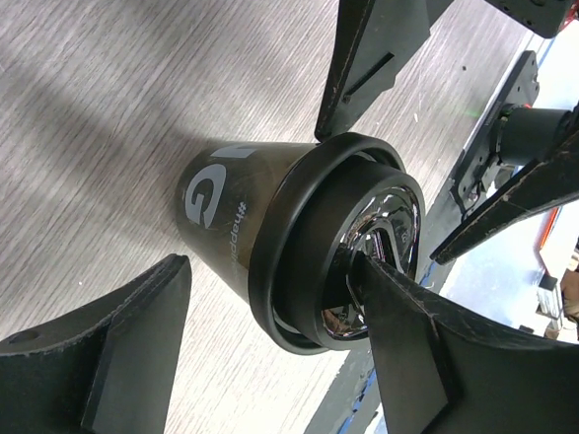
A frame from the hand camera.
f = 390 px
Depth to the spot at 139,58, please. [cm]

17.2cm

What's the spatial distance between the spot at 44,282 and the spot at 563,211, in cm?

80.9cm

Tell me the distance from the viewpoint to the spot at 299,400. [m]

0.325m

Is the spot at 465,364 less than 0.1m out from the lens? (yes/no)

yes

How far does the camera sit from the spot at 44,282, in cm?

16.9cm

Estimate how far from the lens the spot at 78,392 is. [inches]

2.6in

